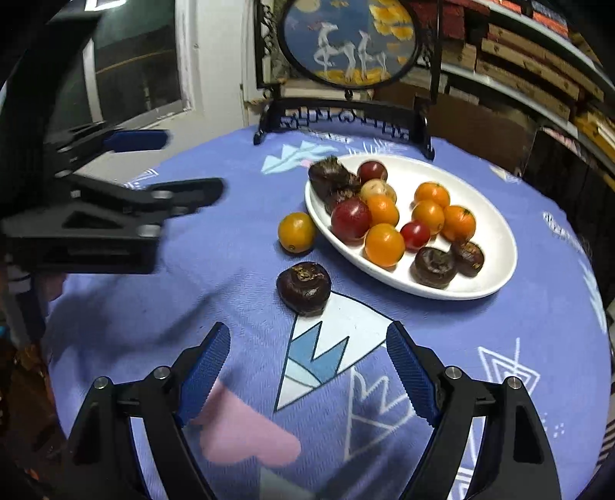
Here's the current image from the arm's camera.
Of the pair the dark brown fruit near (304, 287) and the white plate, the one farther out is the white plate.
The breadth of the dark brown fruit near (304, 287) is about 0.040 metres.
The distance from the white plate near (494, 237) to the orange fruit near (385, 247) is 0.172 metres.
